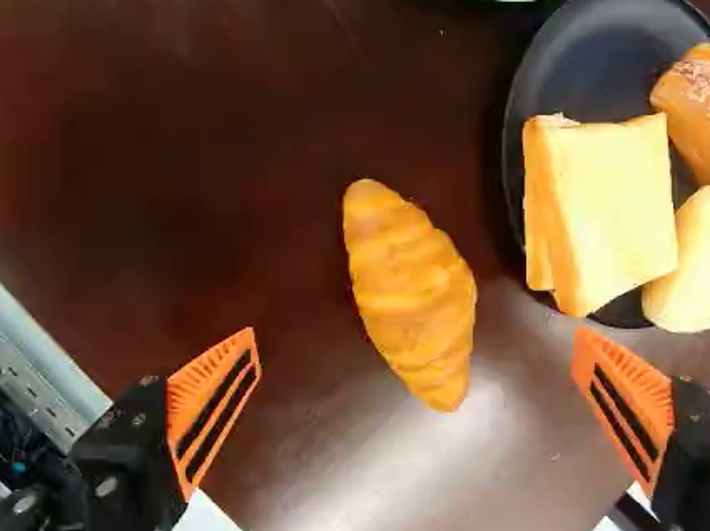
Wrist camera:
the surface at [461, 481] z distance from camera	0.275 metres
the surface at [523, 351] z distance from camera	0.276 metres
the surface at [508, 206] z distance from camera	0.240 metres
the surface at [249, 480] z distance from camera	0.241 metres
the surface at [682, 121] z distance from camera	0.258 metres
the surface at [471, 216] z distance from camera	0.254 metres
